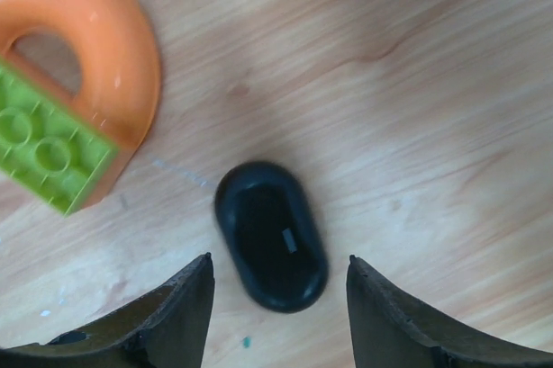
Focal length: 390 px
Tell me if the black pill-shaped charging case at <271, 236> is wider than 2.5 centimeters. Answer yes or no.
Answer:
Yes.
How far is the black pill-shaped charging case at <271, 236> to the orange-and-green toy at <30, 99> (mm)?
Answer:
It comes to 102 millimeters.
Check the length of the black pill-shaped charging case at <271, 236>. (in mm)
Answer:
About 66 millimeters, I think.
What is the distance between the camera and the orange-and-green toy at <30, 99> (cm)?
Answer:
I'd say 13.9 centimeters.
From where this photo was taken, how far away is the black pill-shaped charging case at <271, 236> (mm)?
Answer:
Close to 157 millimeters.
